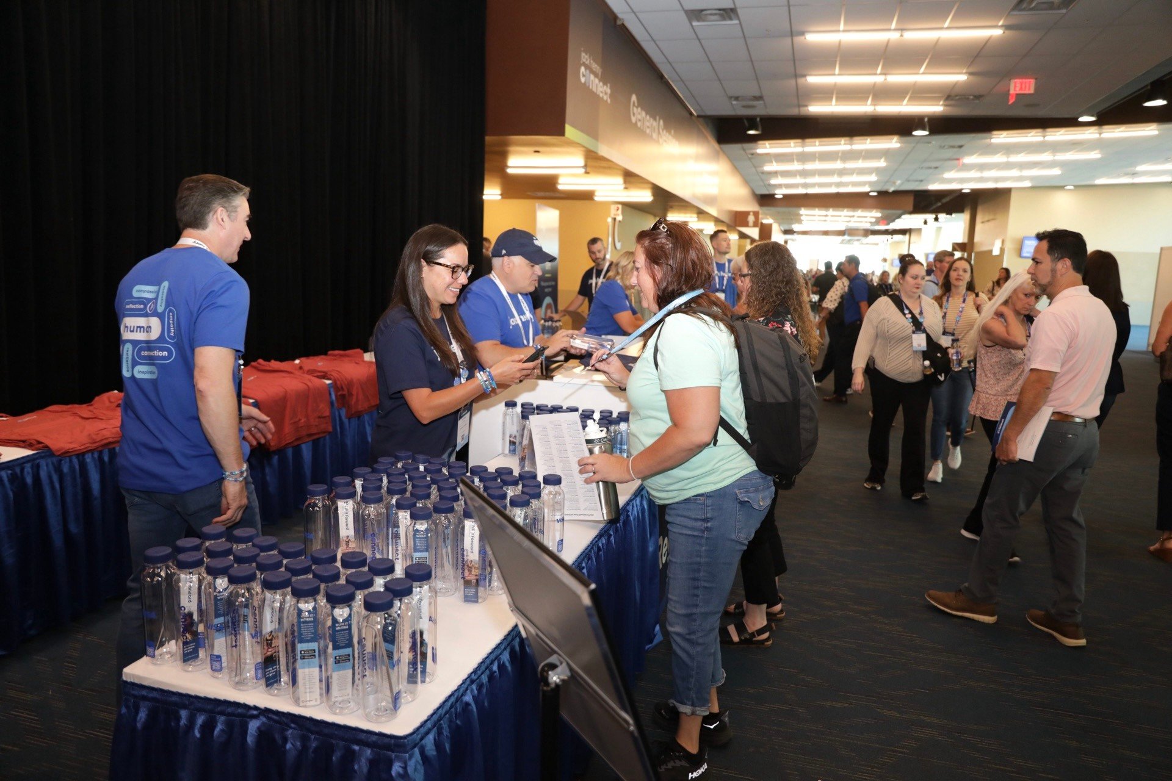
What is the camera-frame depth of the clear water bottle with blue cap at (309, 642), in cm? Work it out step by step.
Edge pixels: (305, 577), (307, 706)
Actual span across the line of sight ≈ 20.2 cm
Apparent span = √((307 - 305)² + (706 - 577)²) = 129 px
Focal length ≈ 750 px
Distance from the camera = focal length · actual span / apparent span = 750 · 20.2 / 129 = 117.4 cm
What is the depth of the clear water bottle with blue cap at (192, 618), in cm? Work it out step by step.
Edge pixels: (190, 551), (190, 670)
Actual span across the line of sight ≈ 20.6 cm
Apparent span = 670 - 551 = 119 px
Distance from the camera = focal length · actual span / apparent span = 750 · 20.6 / 119 = 129.8 cm
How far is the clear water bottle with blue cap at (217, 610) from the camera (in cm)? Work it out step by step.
Edge pixels: (220, 557), (211, 676)
Actual span across the line of sight ≈ 19.9 cm
Apparent span = √((220 - 211)² + (676 - 557)²) = 119 px
Distance from the camera = focal length · actual span / apparent span = 750 · 19.9 / 119 = 125.4 cm
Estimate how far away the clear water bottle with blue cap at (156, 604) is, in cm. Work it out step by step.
Edge pixels: (156, 546), (160, 663)
Actual span across the line of sight ≈ 20.8 cm
Apparent span = √((160 - 156)² + (663 - 546)²) = 117 px
Distance from the camera = focal length · actual span / apparent span = 750 · 20.8 / 117 = 133.3 cm
